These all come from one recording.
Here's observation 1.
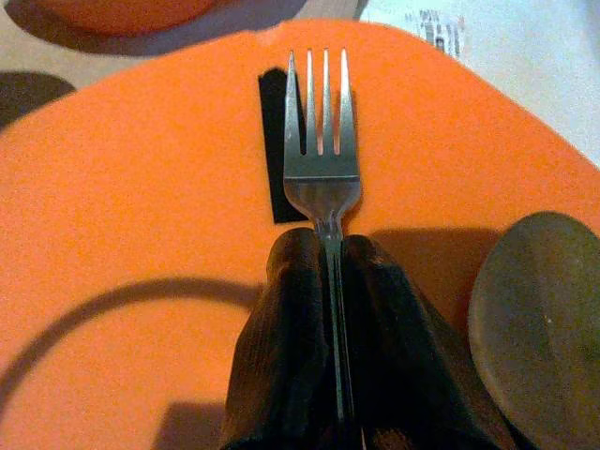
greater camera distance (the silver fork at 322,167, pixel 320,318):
silver fork at 322,167
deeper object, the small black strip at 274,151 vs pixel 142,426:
small black strip at 274,151
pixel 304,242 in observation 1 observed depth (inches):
4.1
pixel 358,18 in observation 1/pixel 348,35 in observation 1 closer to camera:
pixel 348,35 in observation 1
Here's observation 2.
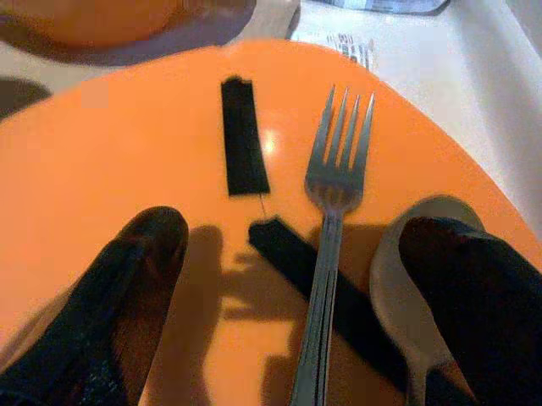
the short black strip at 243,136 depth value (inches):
5.7
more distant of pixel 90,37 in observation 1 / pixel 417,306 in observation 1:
pixel 90,37 in observation 1
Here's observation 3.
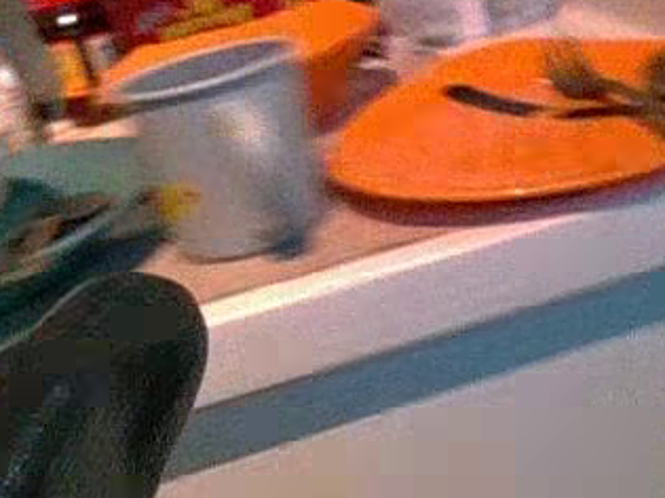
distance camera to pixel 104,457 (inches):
3.0
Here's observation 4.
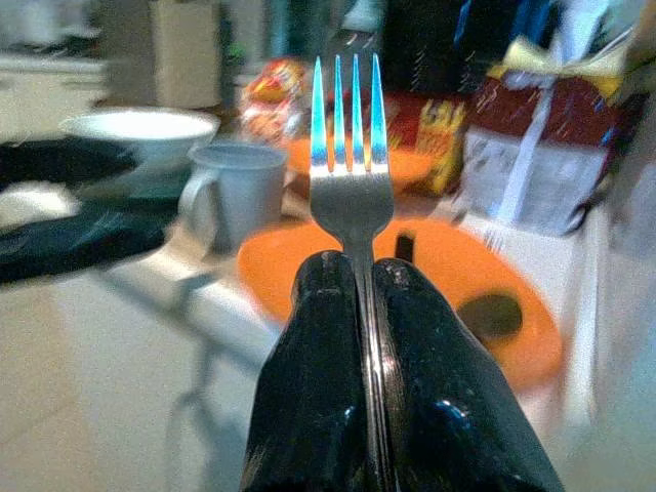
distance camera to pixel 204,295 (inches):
11.0
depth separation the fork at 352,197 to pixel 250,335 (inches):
5.5
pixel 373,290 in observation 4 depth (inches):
3.5
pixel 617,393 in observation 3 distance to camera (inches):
15.1
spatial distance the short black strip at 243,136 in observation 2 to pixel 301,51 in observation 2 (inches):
2.3
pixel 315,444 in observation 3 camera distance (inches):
14.6
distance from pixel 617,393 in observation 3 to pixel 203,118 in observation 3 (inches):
8.6
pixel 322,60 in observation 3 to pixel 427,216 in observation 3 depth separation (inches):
4.6
